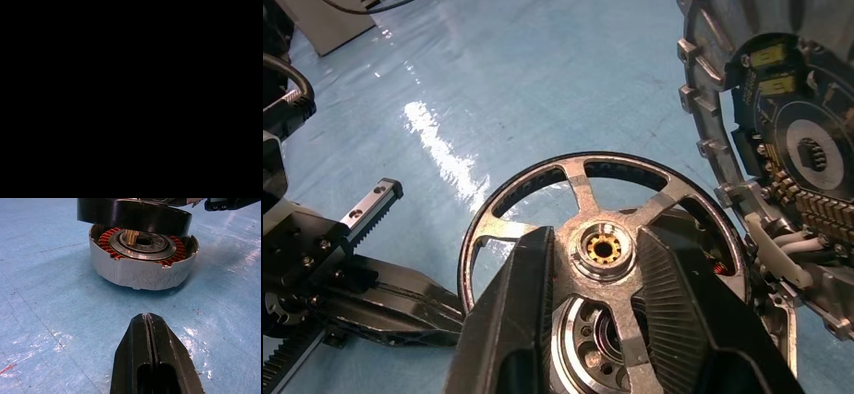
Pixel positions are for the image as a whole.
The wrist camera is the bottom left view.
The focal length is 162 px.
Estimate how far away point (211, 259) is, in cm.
18.8
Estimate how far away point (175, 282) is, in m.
0.129
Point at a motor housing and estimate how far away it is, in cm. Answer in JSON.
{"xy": [141, 271], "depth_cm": 11.5}
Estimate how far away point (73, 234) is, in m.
0.199
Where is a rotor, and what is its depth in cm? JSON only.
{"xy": [134, 216], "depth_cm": 9.5}
